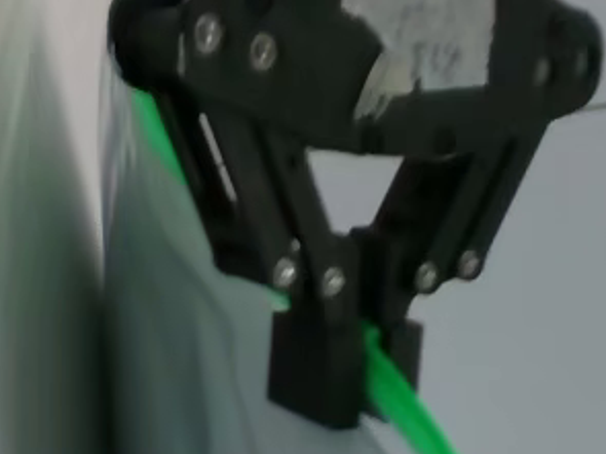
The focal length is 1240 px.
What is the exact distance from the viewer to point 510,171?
16.5 cm

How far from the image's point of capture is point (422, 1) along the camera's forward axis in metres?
0.152

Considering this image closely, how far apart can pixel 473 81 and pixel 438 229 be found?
0.067ft

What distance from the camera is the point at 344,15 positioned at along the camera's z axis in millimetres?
148

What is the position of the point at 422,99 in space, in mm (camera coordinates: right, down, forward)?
(15, -16, 155)

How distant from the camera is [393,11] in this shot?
15.1cm

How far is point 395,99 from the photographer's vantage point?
0.153 m

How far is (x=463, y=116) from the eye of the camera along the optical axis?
0.517ft

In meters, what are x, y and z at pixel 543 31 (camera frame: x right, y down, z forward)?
(0.031, -0.025, 0.160)

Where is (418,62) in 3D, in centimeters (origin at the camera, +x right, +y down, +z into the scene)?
(1.4, -2.0, 15.4)

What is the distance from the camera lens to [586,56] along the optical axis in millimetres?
165

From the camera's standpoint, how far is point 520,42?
0.159 m

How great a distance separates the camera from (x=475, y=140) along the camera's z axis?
6.26 inches
